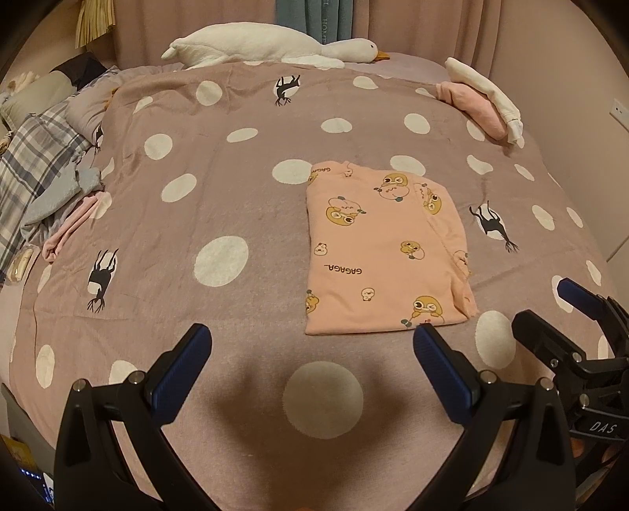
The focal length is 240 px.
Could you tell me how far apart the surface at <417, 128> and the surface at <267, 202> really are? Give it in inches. 16.3 in
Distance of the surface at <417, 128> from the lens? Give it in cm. 47.8 cm
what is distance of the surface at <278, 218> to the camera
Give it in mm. 306 mm
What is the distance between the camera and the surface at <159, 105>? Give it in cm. 41.2 cm
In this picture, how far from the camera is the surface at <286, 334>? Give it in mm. 212 mm
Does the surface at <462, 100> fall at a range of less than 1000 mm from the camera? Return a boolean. true
